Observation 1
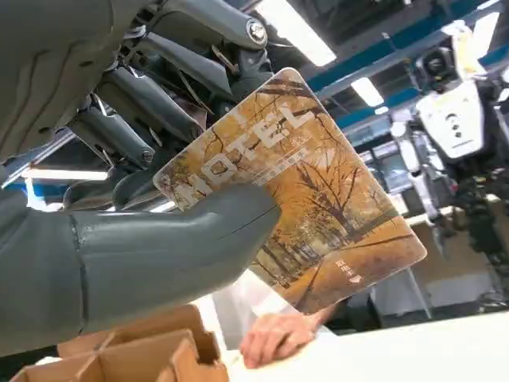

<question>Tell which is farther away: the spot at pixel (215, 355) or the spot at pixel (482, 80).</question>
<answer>the spot at pixel (482, 80)</answer>
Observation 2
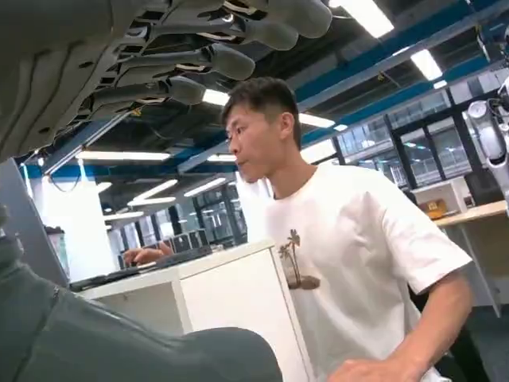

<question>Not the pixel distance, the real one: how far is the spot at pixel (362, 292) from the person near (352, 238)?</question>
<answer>120 mm</answer>
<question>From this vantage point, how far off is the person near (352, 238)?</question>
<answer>738 mm</answer>
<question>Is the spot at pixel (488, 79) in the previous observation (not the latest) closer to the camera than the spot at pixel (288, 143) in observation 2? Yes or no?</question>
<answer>no</answer>
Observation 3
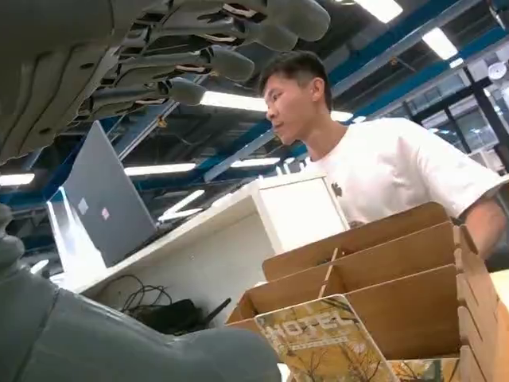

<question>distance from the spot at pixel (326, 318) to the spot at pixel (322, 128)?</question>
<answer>778 mm</answer>
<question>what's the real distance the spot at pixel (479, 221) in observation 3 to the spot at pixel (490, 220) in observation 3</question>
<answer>20 mm</answer>
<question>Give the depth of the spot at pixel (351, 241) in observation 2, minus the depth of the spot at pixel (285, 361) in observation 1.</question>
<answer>262 mm</answer>
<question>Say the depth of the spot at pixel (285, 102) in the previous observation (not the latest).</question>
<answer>807 mm</answer>
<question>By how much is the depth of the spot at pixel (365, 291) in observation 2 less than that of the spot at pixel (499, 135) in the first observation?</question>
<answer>887 mm</answer>
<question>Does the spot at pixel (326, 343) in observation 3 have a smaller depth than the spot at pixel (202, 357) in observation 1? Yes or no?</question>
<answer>yes</answer>
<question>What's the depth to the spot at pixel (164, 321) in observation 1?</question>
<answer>268 mm</answer>
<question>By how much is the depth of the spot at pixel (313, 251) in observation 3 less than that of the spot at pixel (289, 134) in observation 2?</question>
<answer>486 mm</answer>
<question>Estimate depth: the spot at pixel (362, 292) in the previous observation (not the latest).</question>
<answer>739 mm</answer>
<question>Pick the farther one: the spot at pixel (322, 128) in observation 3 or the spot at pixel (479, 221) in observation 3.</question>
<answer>the spot at pixel (322, 128) in observation 3</answer>
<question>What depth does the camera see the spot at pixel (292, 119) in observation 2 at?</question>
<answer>810 mm</answer>
